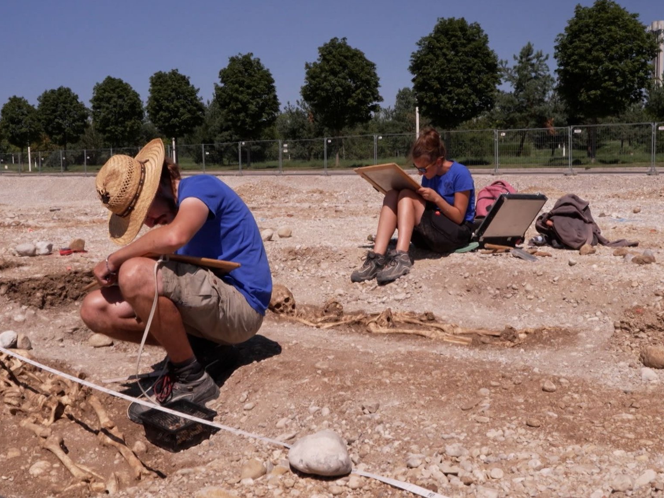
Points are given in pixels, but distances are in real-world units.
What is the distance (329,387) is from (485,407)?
864 millimetres

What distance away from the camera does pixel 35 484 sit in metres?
3.72

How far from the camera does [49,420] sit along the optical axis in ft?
14.2

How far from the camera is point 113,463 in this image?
393cm

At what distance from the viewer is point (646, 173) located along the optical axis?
2046 centimetres

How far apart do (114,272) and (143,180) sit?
1.67 ft

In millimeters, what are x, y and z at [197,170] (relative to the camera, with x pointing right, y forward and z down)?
(-5690, 32570, -3325)

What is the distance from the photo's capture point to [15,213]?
16.1 m

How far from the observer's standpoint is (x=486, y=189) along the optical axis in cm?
826

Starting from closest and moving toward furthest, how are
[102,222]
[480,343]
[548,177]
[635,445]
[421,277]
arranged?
[635,445], [480,343], [421,277], [102,222], [548,177]

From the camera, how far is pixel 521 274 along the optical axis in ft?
21.5

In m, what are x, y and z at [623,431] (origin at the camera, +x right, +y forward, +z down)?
(1.35, 3.51, 0.84)

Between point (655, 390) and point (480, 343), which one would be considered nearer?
point (655, 390)

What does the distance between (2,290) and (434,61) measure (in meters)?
24.0

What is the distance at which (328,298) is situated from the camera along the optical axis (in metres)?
6.81

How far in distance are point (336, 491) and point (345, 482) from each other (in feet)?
0.24

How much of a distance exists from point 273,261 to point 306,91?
23915 millimetres

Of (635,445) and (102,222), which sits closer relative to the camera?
(635,445)

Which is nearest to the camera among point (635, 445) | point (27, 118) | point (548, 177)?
point (635, 445)

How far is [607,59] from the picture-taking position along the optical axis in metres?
24.4

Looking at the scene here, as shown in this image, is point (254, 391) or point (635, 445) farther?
point (254, 391)

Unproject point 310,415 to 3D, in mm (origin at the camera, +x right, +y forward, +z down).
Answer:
(-111, 3937, 856)

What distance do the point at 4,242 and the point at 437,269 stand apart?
560 centimetres
